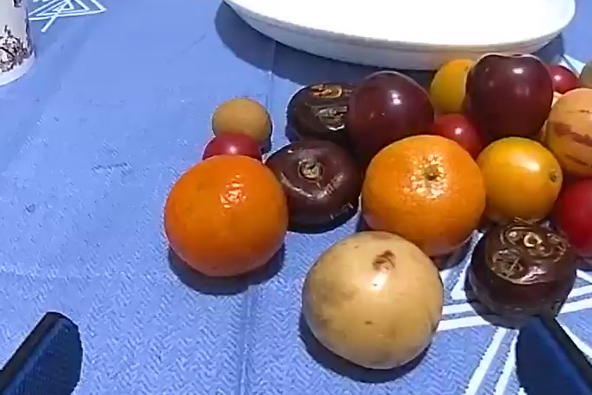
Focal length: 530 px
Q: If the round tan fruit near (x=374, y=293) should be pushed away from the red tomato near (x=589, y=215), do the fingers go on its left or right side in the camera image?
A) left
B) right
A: B
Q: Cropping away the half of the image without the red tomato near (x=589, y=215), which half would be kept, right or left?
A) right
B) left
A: A
